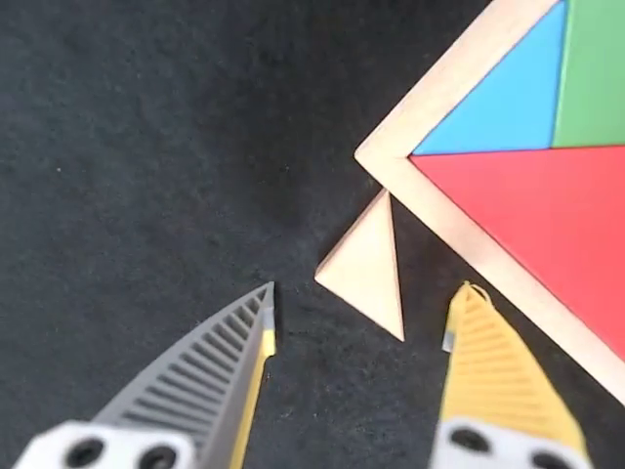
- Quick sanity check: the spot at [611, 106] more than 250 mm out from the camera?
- no
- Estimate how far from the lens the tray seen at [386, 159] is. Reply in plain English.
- Relative to the camera, the tray seen at [386, 159] sits at a depth of 121 mm.
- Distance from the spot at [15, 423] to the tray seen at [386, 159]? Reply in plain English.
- Taking depth into account, the tray seen at [386, 159] and the spot at [15, 423] are 173 mm apart.
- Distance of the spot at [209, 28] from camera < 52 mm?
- no
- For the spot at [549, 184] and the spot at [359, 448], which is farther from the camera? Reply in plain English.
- Given the spot at [549, 184] and the spot at [359, 448], the farther one from the lens is the spot at [359, 448].
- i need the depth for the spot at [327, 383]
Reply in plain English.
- The distance between the lens and the spot at [327, 383] is 152 mm.
